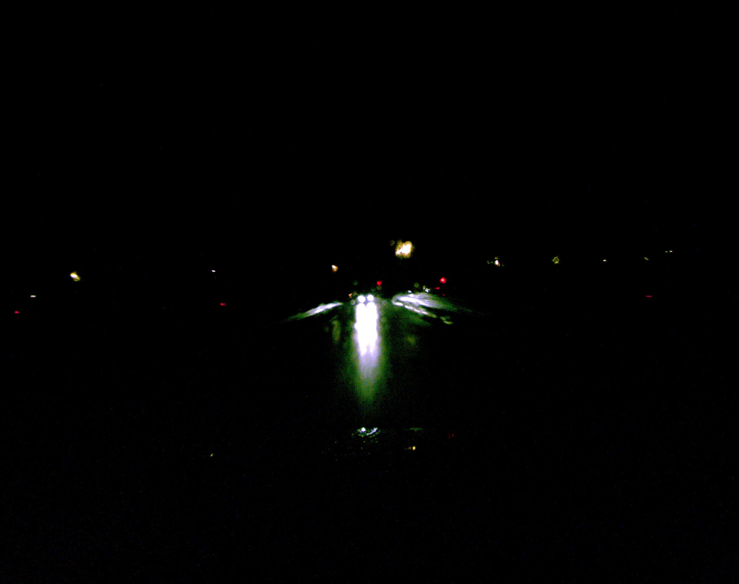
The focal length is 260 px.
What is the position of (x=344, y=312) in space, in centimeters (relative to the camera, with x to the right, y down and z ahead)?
(-236, 154, 2342)

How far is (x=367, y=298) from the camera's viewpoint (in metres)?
38.1

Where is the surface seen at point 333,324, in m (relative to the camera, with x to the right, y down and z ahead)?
(-2.08, 1.62, 14.22)

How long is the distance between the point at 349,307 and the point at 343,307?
67cm

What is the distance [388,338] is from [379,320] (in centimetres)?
580

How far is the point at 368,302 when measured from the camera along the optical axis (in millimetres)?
38192

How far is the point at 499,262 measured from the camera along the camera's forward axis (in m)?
61.2

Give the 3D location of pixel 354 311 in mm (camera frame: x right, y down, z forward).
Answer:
(-1444, 1488, 22943)

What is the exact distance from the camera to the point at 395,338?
9114 millimetres

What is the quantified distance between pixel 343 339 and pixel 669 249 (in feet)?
110

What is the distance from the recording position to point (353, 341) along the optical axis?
29.3 feet

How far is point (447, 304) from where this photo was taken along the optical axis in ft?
40.4

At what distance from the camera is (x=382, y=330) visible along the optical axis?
11038 mm

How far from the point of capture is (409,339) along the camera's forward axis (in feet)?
29.3

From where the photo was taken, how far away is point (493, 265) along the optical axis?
60.5 metres
